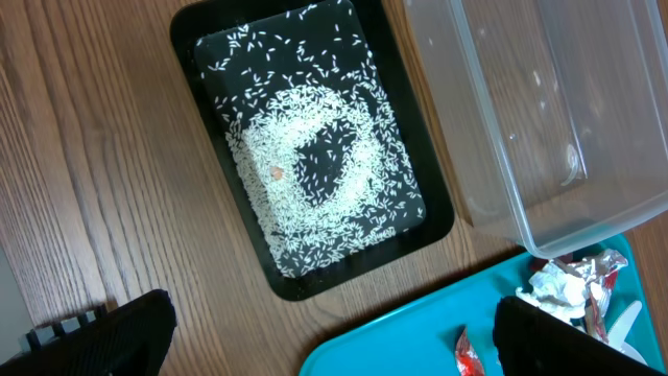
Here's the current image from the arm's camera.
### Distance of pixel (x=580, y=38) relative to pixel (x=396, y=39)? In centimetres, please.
19.9 centimetres

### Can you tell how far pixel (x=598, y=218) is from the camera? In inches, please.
12.6 inches

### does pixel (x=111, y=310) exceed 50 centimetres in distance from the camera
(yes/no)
no

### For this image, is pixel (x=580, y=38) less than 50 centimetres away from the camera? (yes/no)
yes

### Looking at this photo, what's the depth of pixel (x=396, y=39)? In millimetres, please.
353 millimetres

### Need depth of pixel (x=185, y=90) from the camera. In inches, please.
12.5 inches

